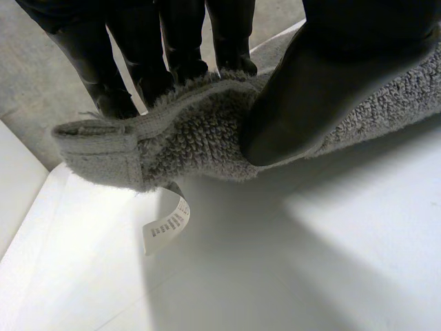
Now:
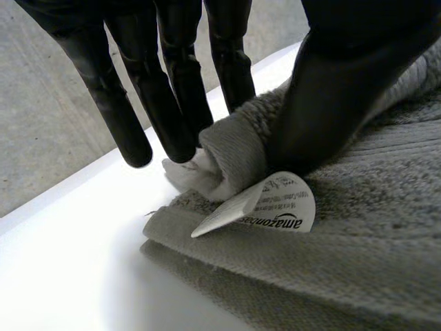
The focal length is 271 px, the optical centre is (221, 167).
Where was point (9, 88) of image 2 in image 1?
out of view
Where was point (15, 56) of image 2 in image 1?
out of view
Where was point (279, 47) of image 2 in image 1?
out of view
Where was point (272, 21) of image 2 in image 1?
out of view
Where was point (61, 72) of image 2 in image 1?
out of view
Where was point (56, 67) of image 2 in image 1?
out of view
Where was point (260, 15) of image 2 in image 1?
out of view
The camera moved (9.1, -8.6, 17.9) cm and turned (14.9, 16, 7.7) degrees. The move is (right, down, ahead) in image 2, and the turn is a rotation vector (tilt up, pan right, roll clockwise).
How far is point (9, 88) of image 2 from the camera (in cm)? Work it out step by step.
Match in image 1: out of view, so can't triangulate
Estimated depth ≈ 45.4 cm
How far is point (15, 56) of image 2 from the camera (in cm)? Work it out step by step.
Match in image 1: out of view, so can't triangulate
Estimated depth ≈ 45.8 cm
